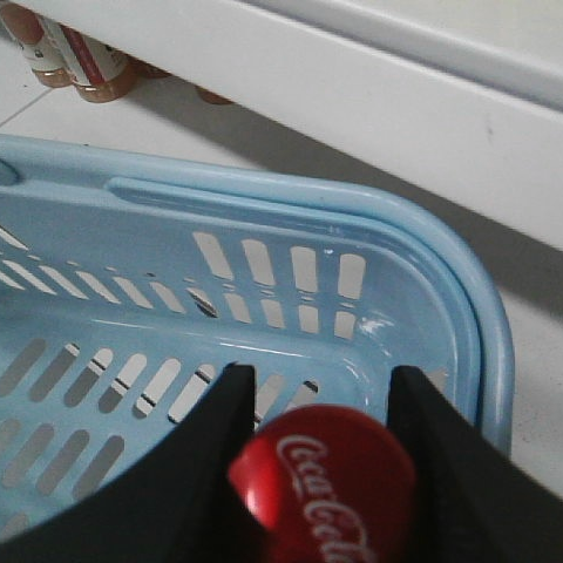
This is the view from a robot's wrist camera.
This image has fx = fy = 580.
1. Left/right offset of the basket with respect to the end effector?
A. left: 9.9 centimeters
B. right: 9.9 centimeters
A. left: 9.9 centimeters
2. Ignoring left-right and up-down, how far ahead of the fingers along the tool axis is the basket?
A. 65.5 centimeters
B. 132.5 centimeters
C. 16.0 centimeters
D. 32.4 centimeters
C. 16.0 centimeters
